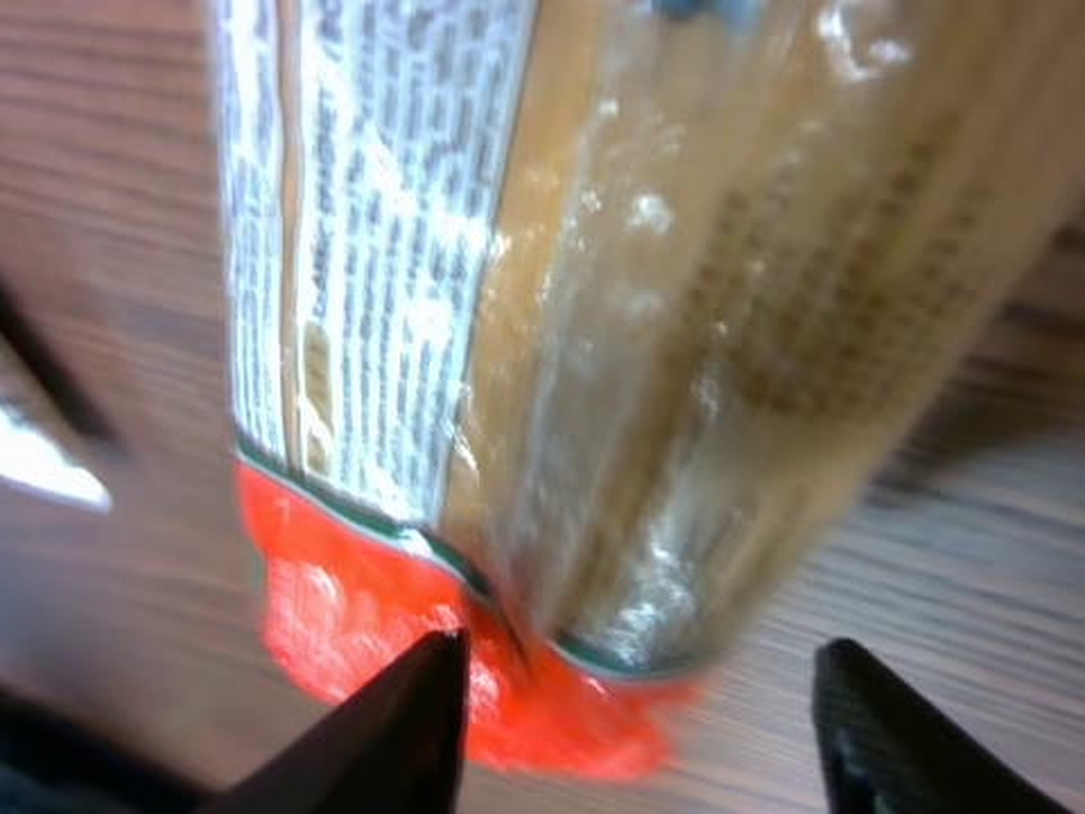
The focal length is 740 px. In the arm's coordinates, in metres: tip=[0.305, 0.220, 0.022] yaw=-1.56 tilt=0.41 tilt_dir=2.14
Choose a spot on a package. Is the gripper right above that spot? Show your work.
Package: at (638, 234)
Going straight down, the gripper lands at: (642, 673)
Error right in the picture ≈ 0.000 m
Error up in the picture ≈ 0.062 m
Picture right, in the arm's axes = (cos(yaw), sin(yaw)) = (cos(-1.56), sin(-1.56)) = (0.011, -1.000)
Picture up, in the arm's axes = (-sin(yaw), cos(yaw)) = (1.000, 0.011)
Move = error right × picture right + error up × picture up = 0.000 × (0.011, -1.000) + 0.062 × (1.000, 0.011) = (0.062, 0.001) m
Goal = tip + move = (0.305, 0.220) + (0.062, 0.001) = (0.367, 0.221) m
Length of the move = √(0.062² + 0.001²) = 0.062 m
Lined up (within 0.02 m)? 0.062 ≥ 0.02, so no
